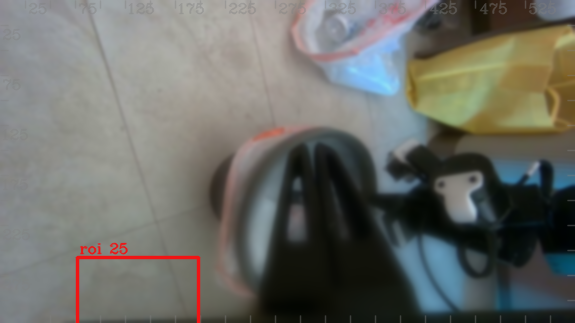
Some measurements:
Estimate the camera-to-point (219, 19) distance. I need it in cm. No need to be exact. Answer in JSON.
{"result_cm": 63}
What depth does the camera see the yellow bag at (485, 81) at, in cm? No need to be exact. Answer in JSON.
{"result_cm": 73}
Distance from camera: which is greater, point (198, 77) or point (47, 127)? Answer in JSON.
{"result": "point (198, 77)"}
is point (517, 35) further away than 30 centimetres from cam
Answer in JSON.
{"result": true}
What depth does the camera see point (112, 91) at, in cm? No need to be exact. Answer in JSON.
{"result_cm": 55}
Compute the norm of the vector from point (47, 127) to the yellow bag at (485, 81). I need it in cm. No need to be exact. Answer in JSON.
{"result_cm": 95}
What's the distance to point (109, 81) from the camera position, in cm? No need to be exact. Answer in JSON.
{"result_cm": 54}
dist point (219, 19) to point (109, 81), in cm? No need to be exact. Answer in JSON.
{"result_cm": 26}
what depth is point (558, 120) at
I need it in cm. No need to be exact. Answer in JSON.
{"result_cm": 68}
